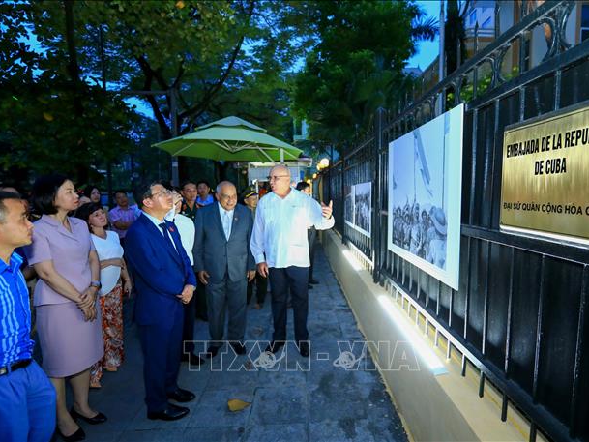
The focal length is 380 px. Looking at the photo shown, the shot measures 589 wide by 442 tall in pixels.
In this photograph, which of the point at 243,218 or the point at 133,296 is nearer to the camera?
the point at 243,218

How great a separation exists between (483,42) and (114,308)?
80.4 ft

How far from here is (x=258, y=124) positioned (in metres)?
22.8

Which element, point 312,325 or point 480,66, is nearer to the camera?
point 480,66

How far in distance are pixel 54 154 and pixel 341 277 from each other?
19.8ft

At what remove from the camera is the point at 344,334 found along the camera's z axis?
4972 mm

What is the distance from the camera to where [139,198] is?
126 inches

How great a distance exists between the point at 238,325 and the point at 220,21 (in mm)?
6982

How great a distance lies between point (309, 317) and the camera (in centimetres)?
560

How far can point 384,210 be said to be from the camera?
13.8ft

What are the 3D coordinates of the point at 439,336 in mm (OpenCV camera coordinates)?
(1100, 872, 2855)

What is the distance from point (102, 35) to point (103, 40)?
1.17 metres

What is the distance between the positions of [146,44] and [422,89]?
28.5 feet

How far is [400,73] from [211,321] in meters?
16.9

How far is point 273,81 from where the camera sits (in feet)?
54.5

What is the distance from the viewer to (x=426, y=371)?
254 centimetres

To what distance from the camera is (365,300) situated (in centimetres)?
481

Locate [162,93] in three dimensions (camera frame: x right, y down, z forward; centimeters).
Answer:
(-367, -356, 1067)

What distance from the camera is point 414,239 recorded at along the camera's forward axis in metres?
3.02

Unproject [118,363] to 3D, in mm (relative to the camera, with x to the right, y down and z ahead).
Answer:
(-1915, 1548, 4173)

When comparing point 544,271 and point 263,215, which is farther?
point 263,215

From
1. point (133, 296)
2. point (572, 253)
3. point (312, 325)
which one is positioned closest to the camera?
point (572, 253)

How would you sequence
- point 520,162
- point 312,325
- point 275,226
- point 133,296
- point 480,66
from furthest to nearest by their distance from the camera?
point 133,296 → point 312,325 → point 275,226 → point 480,66 → point 520,162
